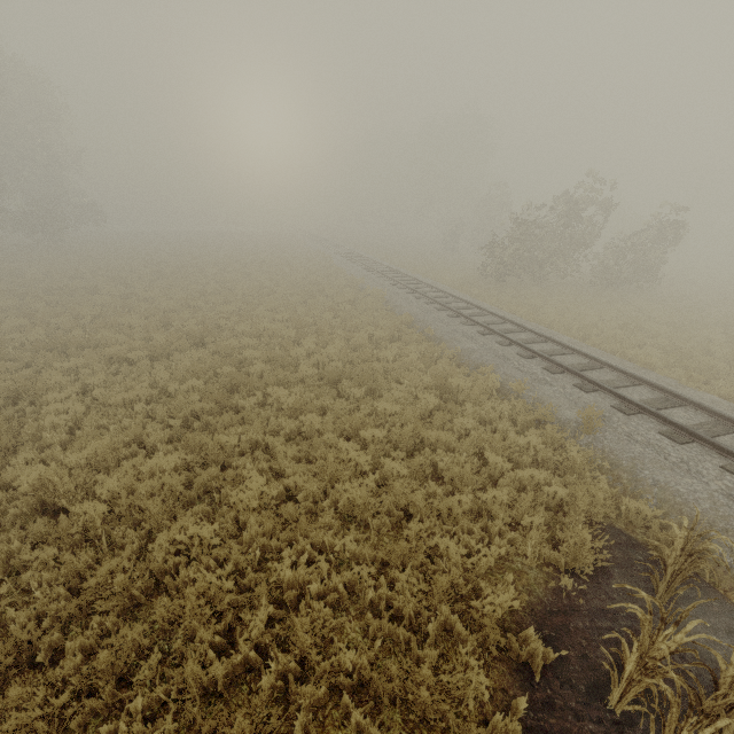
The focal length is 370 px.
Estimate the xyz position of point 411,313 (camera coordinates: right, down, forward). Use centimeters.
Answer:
(211, -255, 1758)

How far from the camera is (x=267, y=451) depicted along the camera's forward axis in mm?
8141

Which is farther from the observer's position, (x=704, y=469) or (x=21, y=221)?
(x=21, y=221)

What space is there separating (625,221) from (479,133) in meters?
22.8

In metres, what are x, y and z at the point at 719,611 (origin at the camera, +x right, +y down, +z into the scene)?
(5.07, 3.52, 5.28)

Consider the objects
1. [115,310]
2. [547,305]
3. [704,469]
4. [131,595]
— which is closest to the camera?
[131,595]

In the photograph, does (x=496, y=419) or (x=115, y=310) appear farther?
(x=115, y=310)

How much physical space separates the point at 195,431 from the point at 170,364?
4226 mm

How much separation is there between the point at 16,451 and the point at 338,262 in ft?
89.1

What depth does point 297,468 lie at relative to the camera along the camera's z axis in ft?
23.9

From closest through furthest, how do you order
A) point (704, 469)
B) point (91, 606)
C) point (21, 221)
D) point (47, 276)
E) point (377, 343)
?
point (91, 606) → point (704, 469) → point (377, 343) → point (47, 276) → point (21, 221)

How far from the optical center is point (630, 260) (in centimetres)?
2453

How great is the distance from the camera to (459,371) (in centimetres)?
1160

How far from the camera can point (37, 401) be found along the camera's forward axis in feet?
30.2

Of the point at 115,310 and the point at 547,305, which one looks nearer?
the point at 115,310

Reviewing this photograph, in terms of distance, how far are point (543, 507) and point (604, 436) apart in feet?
9.57

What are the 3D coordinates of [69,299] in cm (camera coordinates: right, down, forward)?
(-1504, -339, 1855)

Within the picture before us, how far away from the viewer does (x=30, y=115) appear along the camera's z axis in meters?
30.8

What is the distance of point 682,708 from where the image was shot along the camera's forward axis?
4.23 meters

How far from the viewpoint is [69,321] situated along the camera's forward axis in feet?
46.9

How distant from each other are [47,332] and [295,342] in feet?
31.1

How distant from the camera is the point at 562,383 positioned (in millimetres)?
10500
